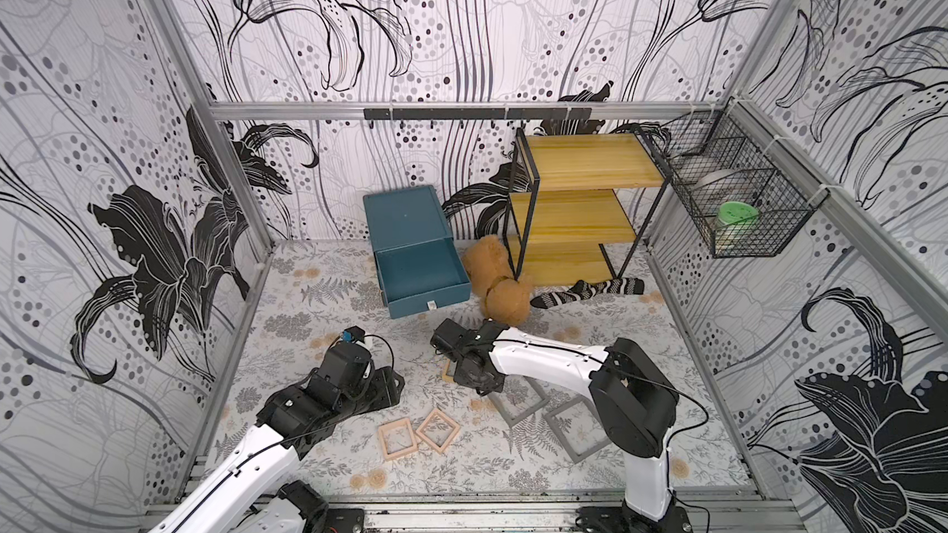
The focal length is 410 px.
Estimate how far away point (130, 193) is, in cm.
72.4
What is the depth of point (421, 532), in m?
0.766
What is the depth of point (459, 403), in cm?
91.2
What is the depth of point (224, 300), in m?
1.056
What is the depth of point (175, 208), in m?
0.845
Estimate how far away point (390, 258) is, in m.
0.982
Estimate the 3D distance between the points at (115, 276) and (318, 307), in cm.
46.3
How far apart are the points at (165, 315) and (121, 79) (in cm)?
43.8
